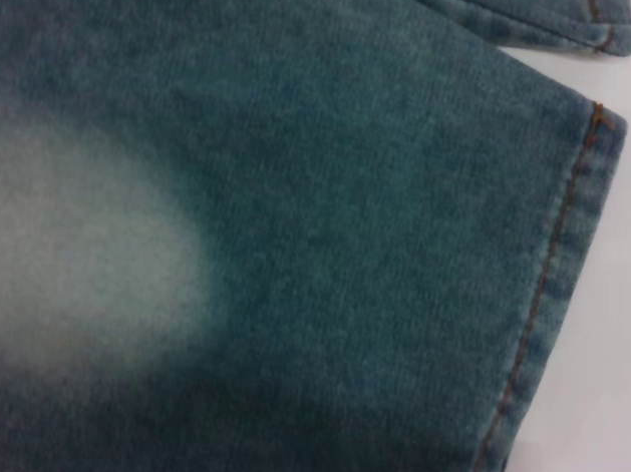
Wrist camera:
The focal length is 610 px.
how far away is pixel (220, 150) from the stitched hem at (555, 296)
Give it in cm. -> approx. 13.4 cm
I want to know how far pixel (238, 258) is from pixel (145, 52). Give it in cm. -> approx. 8.5 cm
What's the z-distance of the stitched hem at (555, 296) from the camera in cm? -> approx. 22.0 cm
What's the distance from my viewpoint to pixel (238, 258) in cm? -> approx. 22.0 cm
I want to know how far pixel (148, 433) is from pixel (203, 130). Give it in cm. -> approx. 10.9 cm
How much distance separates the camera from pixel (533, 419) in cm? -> approx. 21.4 cm
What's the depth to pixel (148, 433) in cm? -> approx. 20.7 cm
